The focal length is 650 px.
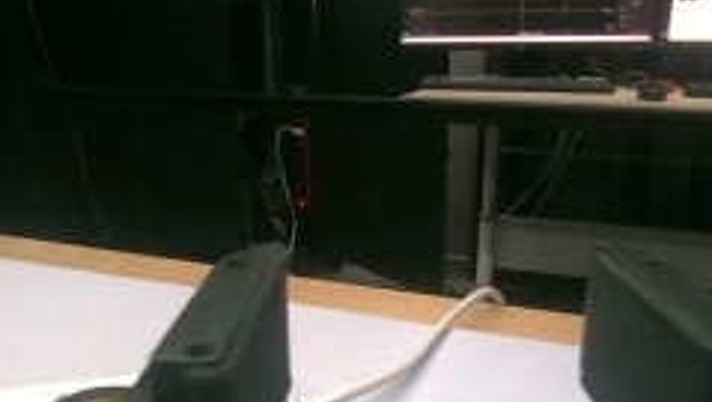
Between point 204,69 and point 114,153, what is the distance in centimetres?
32.7

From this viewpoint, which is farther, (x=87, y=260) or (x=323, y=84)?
(x=323, y=84)

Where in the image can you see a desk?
(692, 102)

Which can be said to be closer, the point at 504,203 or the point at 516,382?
the point at 516,382

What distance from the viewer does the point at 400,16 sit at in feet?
5.88

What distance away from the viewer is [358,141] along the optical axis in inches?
92.36

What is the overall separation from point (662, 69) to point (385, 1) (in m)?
0.88

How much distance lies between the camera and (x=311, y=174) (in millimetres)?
2460

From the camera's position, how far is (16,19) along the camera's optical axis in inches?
60.92

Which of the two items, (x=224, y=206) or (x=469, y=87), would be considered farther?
(x=224, y=206)

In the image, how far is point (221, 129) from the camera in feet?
5.86

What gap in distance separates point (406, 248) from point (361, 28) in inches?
30.45

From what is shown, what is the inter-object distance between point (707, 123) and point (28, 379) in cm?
106.3

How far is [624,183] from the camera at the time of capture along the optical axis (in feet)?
6.87

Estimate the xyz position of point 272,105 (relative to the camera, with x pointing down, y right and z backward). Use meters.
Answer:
(-0.184, -0.161, -1.283)

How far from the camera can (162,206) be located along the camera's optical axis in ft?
5.96

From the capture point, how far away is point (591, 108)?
3.701ft

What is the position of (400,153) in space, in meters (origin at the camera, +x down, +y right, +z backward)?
(-0.161, 0.155, -2.242)
